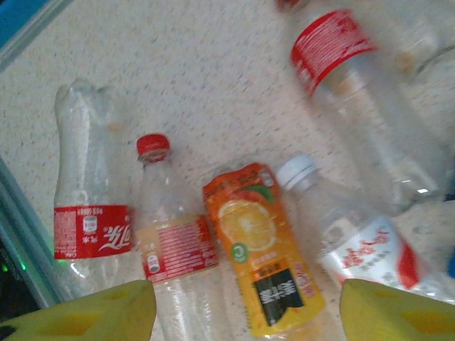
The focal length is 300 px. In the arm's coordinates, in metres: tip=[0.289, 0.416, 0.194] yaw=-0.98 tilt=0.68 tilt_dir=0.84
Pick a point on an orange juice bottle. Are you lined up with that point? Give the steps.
Orange juice bottle: pixel (264, 250)
Where the gripper would land if lowered vertically: (280, 265)
Offset right in the image: about -0.011 m
Offset up in the image: about 0.011 m
Image right, in the arm's axes = (cos(yaw), sin(yaw)) = (cos(-0.98), sin(-0.98)) = (0.557, -0.830)
Image up, in the arm's axes = (-sin(yaw), cos(yaw)) = (0.830, 0.557)
Move = offset right * image right + offset up * image up = -0.011 * (0.557, -0.830) + 0.011 * (0.830, 0.557) = (0.003, 0.015) m
New position = tip + move = (0.289, 0.416) + (0.003, 0.015) = (0.292, 0.431) m
Length of the move = sqrt(0.003^2 + 0.015^2) = 0.015 m
Lined up (within 0.02 m)? 0.015 < 0.02, so yes
